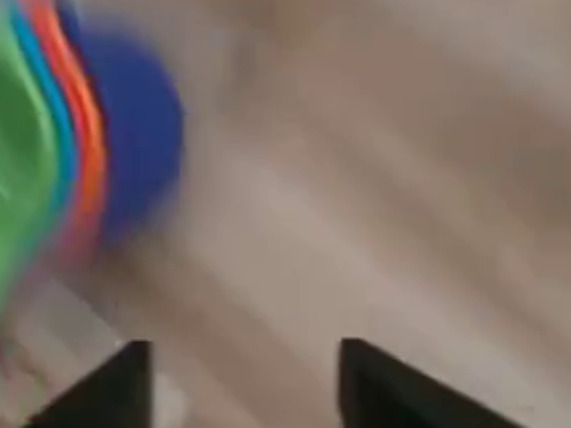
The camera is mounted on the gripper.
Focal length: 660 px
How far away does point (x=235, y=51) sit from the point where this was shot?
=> About 8.7 inches.
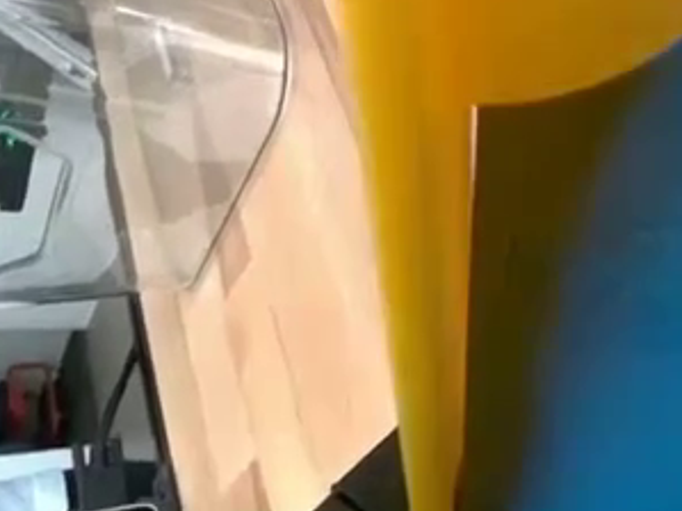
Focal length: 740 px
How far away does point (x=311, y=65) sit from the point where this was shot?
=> About 10.7 inches.
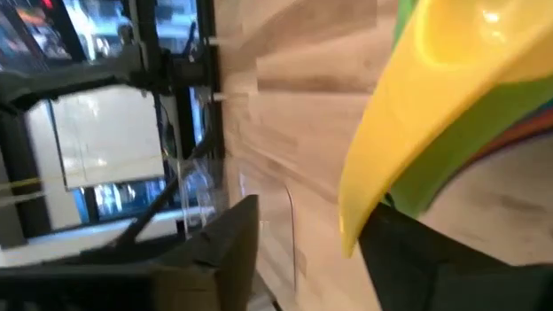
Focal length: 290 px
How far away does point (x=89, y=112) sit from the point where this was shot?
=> About 109.0 inches.
